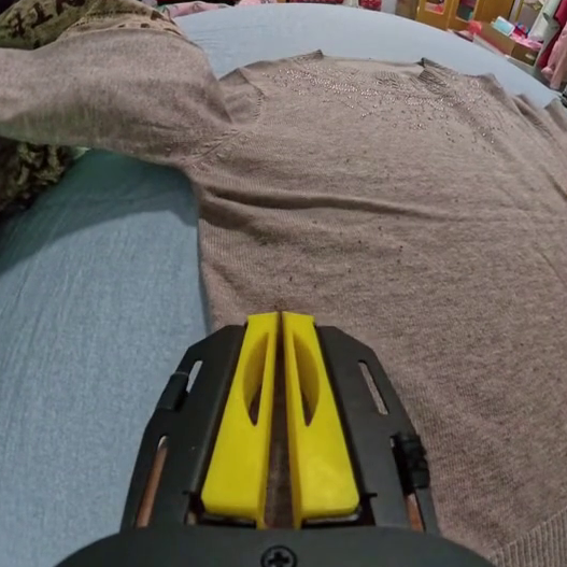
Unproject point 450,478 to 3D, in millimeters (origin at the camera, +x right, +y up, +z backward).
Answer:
(91, -100, -125)

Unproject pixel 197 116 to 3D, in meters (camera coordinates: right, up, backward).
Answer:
(-0.069, 0.139, -0.227)

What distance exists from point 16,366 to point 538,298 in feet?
1.258

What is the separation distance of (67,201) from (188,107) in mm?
141

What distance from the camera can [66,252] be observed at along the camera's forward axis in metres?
0.207

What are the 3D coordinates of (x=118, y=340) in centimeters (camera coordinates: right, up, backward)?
(-10.2, -3.3, -16.9)

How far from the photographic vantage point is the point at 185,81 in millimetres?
230

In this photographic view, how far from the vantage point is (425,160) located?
25.2 centimetres

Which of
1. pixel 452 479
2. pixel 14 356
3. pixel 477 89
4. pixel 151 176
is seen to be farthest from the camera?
pixel 477 89

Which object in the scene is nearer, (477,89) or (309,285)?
(309,285)

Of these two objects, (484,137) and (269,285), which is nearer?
(269,285)

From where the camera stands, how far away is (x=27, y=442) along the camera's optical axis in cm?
13.2

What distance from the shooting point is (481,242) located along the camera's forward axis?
20.5 centimetres

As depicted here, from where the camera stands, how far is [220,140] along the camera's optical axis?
0.232 meters

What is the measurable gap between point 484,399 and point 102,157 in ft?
1.252

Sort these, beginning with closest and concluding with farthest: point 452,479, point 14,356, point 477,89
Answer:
point 452,479 < point 14,356 < point 477,89

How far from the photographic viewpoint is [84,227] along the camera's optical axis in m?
0.220

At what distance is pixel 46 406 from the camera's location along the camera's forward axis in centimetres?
14.5

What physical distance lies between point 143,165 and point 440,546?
31.4 cm

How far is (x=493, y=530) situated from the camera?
107 millimetres

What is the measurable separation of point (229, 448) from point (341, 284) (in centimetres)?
13.3

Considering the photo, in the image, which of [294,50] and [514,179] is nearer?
[514,179]

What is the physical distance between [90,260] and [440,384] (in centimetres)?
25.1
